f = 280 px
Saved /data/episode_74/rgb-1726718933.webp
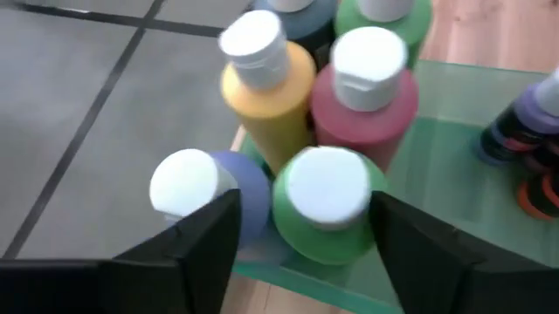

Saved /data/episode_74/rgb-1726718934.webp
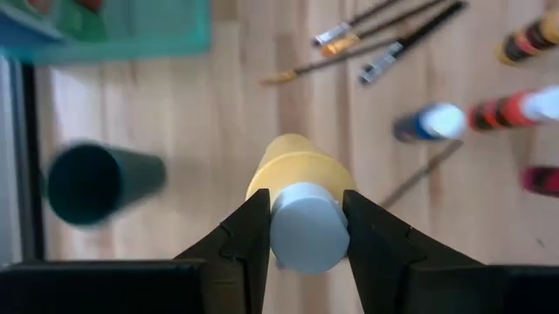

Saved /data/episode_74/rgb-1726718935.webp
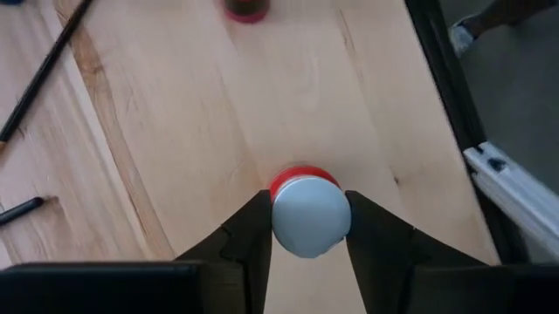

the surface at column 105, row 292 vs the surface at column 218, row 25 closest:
surface at column 105, row 292
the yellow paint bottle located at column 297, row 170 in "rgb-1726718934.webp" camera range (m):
0.12
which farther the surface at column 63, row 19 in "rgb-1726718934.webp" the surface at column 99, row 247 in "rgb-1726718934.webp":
surface at column 99, row 247 in "rgb-1726718934.webp"
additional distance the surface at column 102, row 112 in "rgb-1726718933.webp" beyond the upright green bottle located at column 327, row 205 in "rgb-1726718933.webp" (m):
1.39
